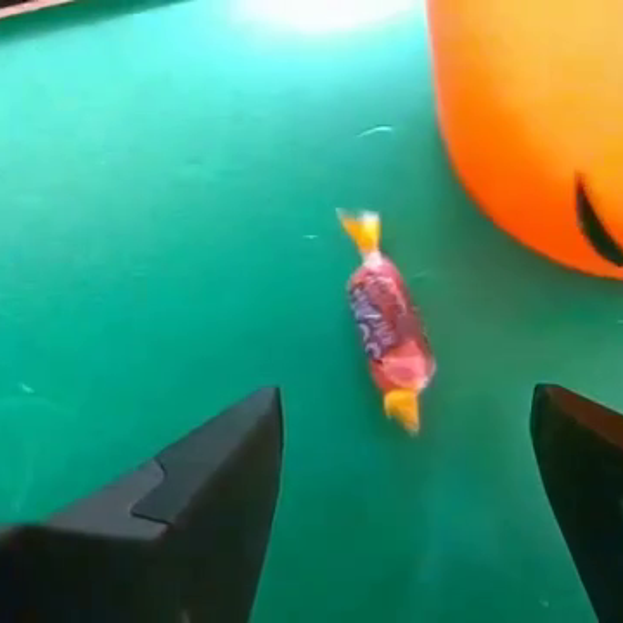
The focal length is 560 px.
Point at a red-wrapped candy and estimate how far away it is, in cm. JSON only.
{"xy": [386, 326], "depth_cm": 13.8}
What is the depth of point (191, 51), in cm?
18.7
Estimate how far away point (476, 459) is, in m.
0.137
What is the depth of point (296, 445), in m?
0.140
